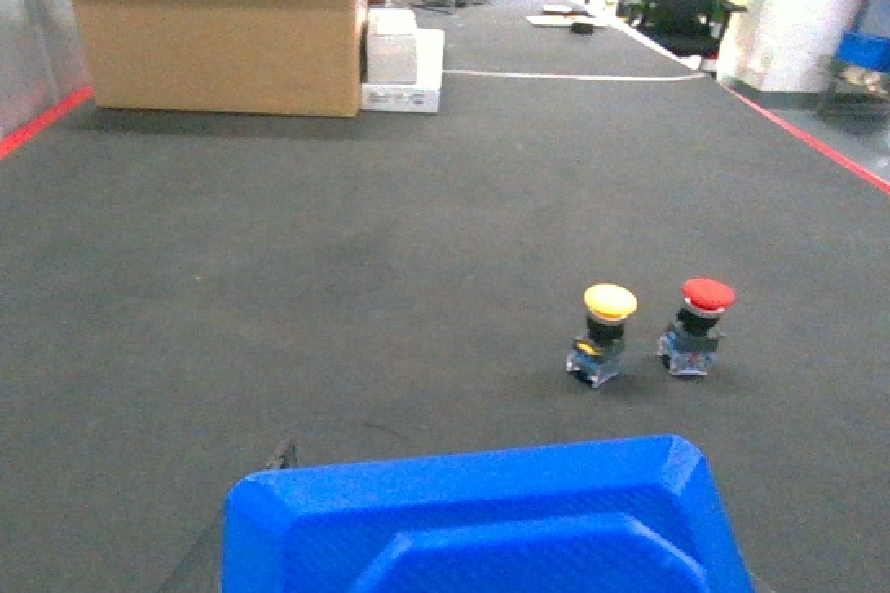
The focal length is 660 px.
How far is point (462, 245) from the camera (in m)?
0.761
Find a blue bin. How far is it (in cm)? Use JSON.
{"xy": [564, 577], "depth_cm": 5.9}
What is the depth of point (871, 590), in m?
0.397
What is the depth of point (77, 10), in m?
1.046
